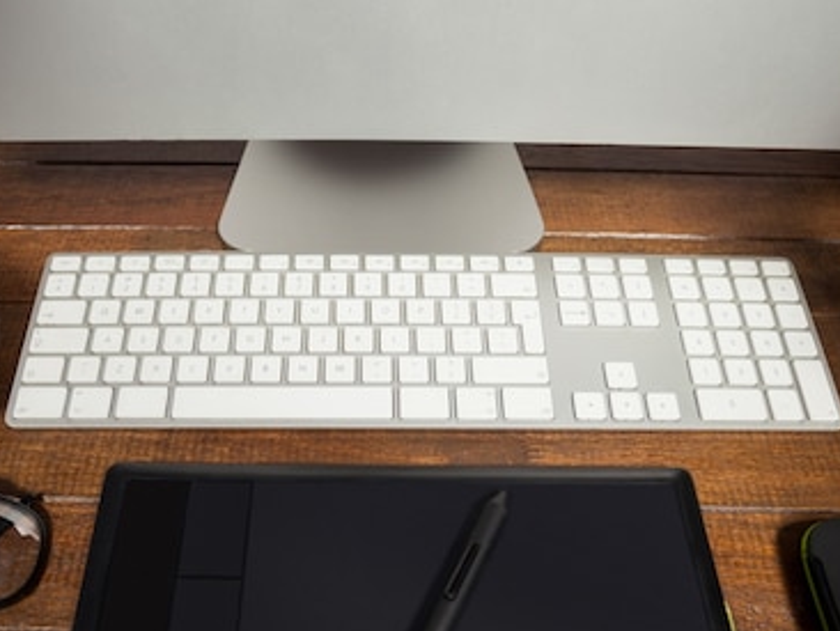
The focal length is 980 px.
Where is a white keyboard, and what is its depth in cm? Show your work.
Pixel: (421, 343)
Opposite edges: (28, 343), (820, 349)
Apparent span = sqrt((820 - 28)^2 + (349 - 343)^2) = 792 px
Physical span ≈ 39.3 cm
Distance from the camera = focal length * physical span / apparent span = 980 * 39.3 / 792 = 48.6 cm
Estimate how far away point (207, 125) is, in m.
0.497
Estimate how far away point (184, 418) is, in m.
0.465
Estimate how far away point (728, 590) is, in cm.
43.2
